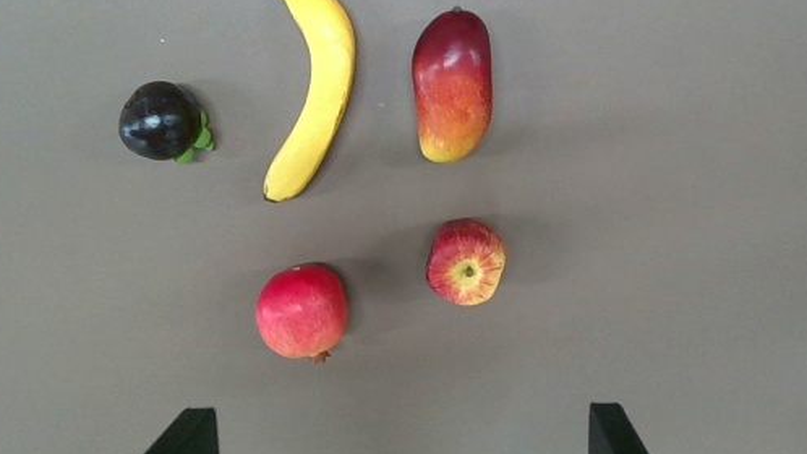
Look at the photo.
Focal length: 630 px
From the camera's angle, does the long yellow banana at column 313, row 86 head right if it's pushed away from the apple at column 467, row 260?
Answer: No
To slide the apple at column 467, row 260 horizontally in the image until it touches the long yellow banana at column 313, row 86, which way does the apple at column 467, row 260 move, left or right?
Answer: Left
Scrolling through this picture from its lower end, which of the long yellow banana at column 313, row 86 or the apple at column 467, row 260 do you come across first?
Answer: The apple
